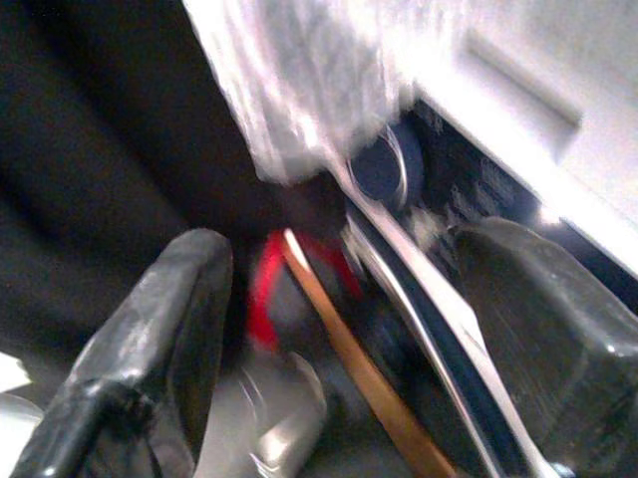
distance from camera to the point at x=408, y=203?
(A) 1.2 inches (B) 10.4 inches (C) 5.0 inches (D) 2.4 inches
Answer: (B)
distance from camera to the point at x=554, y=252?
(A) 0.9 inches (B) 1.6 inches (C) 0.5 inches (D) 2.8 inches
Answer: (D)
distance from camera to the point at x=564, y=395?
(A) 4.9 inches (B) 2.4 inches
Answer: (B)
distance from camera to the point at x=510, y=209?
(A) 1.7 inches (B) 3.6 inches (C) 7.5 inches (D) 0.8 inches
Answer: (C)
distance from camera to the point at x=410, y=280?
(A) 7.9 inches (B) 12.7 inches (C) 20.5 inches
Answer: (B)
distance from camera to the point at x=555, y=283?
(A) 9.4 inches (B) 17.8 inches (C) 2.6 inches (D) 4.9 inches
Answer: (C)
